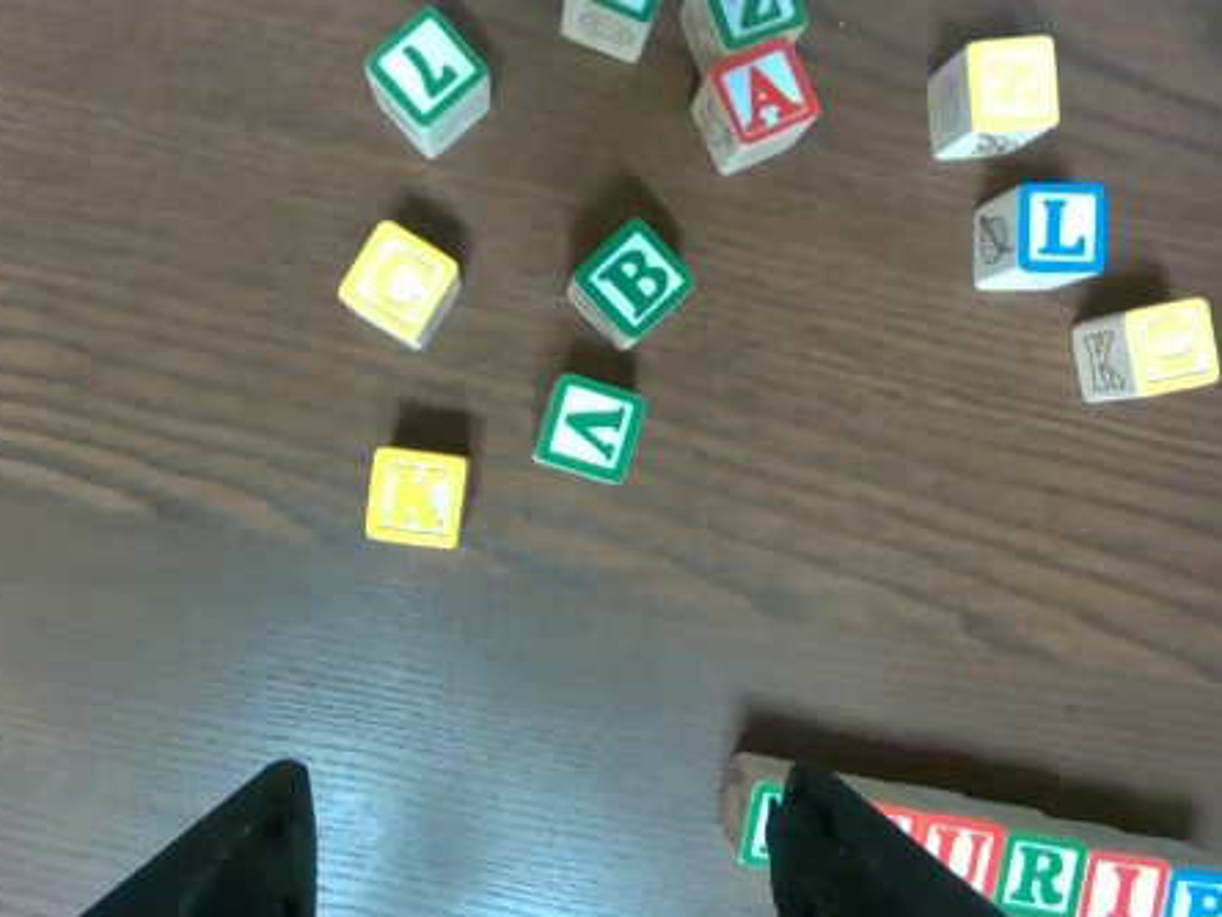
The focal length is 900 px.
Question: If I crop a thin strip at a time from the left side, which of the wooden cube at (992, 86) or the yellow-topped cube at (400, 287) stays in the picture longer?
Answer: the wooden cube

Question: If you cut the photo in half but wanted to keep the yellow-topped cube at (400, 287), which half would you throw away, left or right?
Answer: right

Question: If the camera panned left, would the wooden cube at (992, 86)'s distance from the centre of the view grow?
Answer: yes

